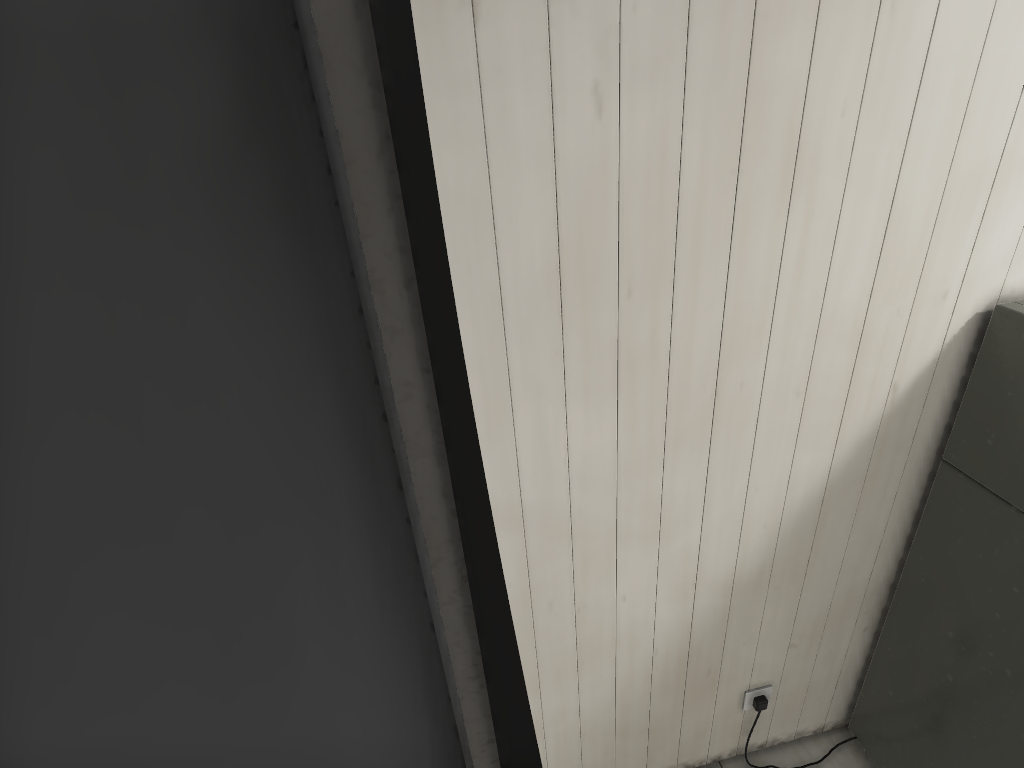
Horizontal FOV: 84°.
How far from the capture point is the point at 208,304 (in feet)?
0.887

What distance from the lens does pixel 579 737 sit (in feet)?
5.040

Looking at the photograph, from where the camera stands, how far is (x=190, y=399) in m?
0.233

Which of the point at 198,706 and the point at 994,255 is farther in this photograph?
the point at 994,255

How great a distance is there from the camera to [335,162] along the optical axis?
871mm

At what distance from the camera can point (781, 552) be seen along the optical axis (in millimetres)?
1345

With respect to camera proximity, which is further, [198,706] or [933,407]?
[933,407]

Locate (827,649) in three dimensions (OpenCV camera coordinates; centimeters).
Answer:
(88.4, 74.4, 158.2)

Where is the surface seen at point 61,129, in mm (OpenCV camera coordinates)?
(-139, -78, 174)

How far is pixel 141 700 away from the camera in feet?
0.541

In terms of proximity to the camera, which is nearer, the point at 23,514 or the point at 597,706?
the point at 23,514

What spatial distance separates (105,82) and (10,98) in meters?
0.065

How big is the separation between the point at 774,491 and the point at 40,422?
4.337ft

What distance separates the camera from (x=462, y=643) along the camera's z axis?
4.160 ft

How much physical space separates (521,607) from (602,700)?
456mm

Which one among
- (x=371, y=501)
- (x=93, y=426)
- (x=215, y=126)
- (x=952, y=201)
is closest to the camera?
(x=93, y=426)

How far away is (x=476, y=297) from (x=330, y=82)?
35.2cm

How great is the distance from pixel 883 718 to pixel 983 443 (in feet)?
3.083

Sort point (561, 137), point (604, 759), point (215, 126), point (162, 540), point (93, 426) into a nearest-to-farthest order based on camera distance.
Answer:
point (93, 426), point (162, 540), point (215, 126), point (561, 137), point (604, 759)

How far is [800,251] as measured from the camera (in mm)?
978

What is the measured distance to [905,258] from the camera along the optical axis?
1.029 meters

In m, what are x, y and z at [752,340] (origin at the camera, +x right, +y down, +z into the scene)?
(0.445, -0.080, 1.045)

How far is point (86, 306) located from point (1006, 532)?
1533 mm
